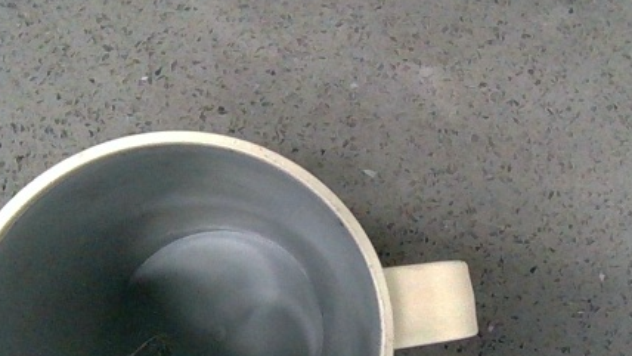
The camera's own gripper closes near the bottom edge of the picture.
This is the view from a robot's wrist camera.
how much further does the gripper need to advance to be level with the ribbed cream cup located at x=177, y=285
a. 145 millimeters b. 86 millimeters
b
quick check: the ribbed cream cup located at x=177, y=285 left or right of the tool tip
a. left b. right
a
